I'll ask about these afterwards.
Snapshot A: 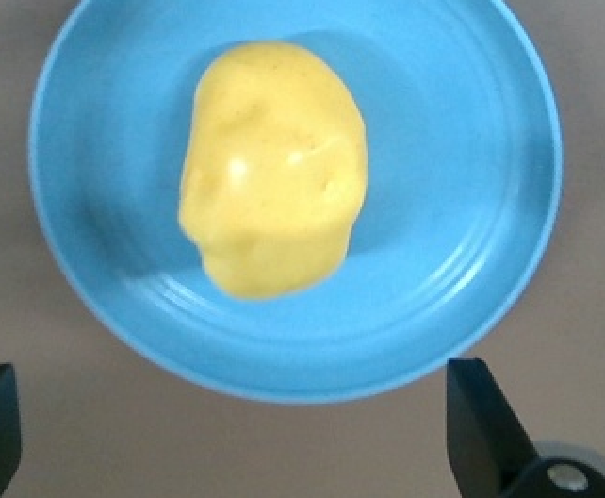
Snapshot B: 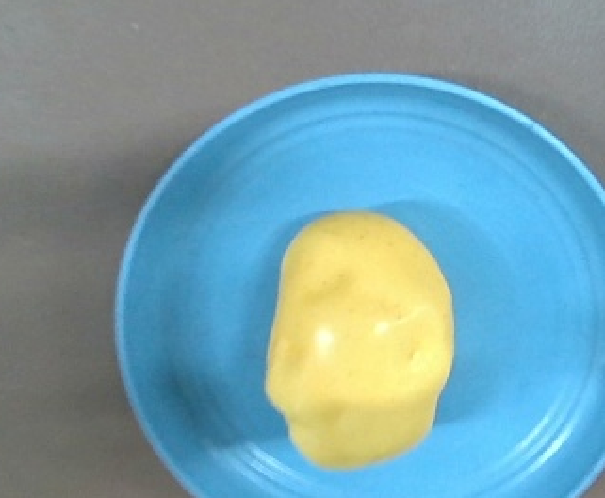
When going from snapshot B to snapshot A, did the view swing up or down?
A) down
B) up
A) down
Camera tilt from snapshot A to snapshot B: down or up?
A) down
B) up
B) up
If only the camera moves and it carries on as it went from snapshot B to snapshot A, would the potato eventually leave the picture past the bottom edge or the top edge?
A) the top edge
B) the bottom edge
A) the top edge
